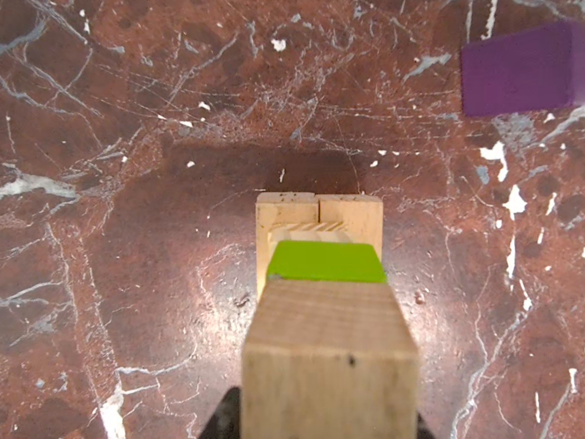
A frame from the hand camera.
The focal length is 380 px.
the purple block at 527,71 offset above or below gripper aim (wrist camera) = Up 6.0 centimetres.
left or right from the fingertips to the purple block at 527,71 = Right.
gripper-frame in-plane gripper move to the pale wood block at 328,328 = Right 0.4 centimetres; up 3.7 centimetres.
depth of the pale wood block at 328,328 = 6.7 centimetres.
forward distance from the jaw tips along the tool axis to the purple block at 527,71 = 8.9 centimetres.
